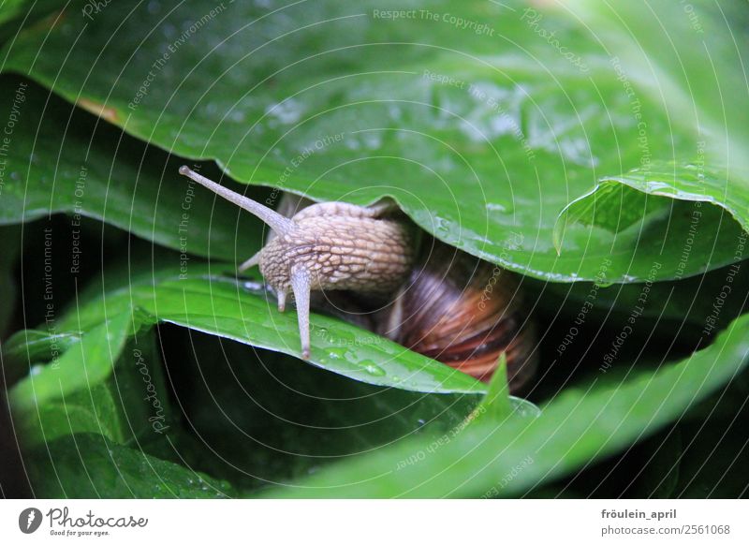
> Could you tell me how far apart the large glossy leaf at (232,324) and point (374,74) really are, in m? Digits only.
0.069
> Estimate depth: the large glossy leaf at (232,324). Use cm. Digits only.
18.1
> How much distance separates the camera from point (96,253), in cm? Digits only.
21.2
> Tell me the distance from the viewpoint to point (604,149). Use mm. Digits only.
208
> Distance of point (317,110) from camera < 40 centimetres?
Yes.
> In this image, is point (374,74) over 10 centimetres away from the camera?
Yes.
